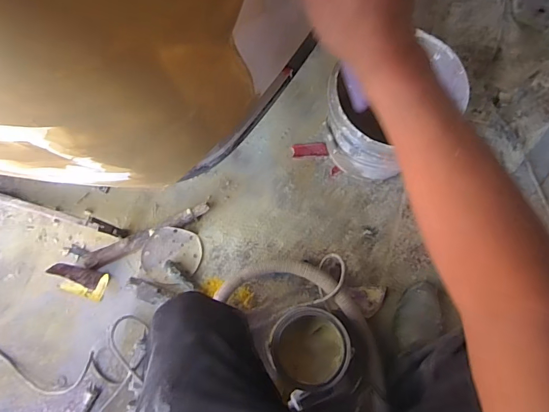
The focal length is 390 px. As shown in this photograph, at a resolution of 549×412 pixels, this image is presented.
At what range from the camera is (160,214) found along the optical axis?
97.3 cm

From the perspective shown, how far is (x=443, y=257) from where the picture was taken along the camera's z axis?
13.93 inches

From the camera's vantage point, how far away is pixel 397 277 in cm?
92.1

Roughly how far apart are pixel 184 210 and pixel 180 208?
0.049ft

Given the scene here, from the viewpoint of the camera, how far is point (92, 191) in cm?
96.7

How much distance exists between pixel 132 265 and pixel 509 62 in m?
1.107

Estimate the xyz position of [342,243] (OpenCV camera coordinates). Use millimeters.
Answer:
(163, 91, 941)

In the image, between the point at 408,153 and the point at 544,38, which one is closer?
the point at 408,153

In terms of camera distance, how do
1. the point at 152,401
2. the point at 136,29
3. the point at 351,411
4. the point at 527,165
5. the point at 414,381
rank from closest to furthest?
the point at 136,29 < the point at 152,401 < the point at 414,381 < the point at 351,411 < the point at 527,165

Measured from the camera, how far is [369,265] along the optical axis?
0.928 m

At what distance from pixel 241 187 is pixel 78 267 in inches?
16.65

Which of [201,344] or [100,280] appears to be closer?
[201,344]

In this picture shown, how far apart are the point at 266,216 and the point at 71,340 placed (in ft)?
1.755

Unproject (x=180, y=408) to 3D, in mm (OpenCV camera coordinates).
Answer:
(-136, 294, 571)

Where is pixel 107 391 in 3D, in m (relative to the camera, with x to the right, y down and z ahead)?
(-0.375, 0.415, 0.880)

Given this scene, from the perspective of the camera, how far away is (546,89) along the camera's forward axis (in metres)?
1.031

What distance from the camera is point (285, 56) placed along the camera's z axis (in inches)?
18.07

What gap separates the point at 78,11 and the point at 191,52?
83mm

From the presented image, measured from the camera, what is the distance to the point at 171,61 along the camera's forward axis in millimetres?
294

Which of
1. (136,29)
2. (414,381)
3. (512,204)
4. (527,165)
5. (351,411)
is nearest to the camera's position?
(136,29)

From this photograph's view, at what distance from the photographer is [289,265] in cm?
87.0

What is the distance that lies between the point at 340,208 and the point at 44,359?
30.49 inches

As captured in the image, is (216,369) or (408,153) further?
(216,369)
